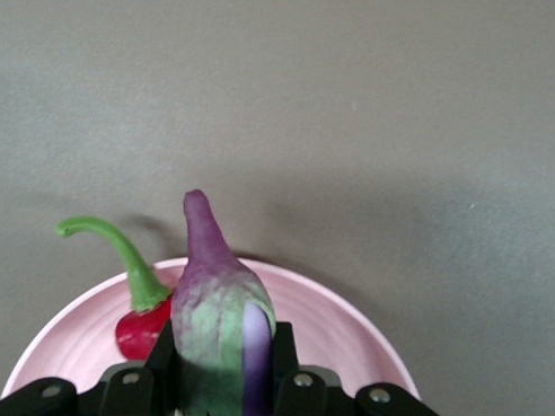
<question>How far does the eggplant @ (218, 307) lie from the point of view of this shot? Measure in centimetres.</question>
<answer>roughly 12.3 cm</answer>
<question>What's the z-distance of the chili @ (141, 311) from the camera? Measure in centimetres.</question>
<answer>roughly 18.8 cm</answer>
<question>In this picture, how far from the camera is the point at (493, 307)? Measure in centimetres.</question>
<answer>roughly 22.6 cm</answer>
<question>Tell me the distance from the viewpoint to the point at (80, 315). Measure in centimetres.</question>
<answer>roughly 19.5 cm</answer>
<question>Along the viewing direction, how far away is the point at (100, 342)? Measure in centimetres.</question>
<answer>roughly 20.5 cm</answer>
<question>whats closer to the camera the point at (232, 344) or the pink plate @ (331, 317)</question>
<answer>the point at (232, 344)</answer>
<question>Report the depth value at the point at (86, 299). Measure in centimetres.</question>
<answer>roughly 19.1 cm</answer>
